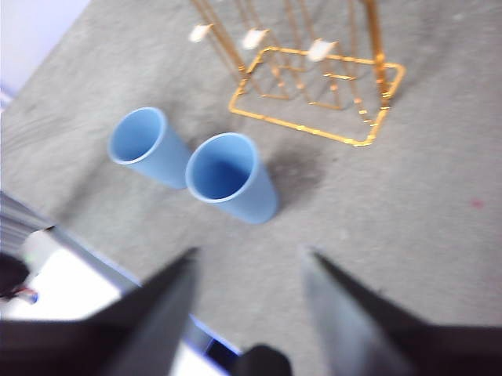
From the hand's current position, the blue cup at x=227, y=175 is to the left.
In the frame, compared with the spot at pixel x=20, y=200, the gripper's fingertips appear lower.
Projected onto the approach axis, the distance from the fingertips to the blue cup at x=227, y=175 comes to 12 inches.
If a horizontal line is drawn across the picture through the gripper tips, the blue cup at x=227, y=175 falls above it.
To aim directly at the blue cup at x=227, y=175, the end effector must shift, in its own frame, down.
